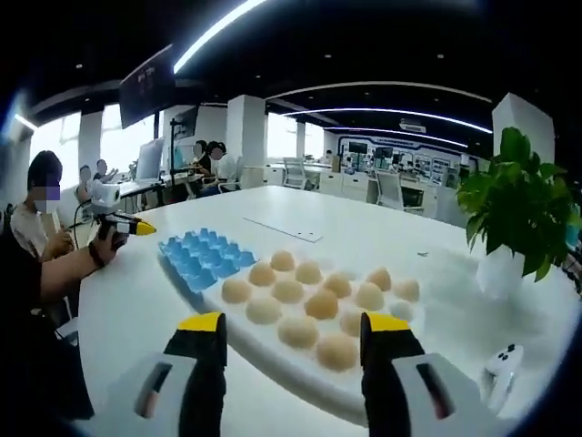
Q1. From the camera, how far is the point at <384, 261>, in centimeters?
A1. 40.4 cm

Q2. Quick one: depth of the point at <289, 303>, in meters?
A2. 0.236 m

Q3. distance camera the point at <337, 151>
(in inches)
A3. 233.5 in

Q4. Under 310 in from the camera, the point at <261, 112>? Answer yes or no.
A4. yes

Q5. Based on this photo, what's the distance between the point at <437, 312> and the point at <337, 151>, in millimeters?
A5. 6389 mm

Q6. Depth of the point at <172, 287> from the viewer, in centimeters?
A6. 28.2 cm

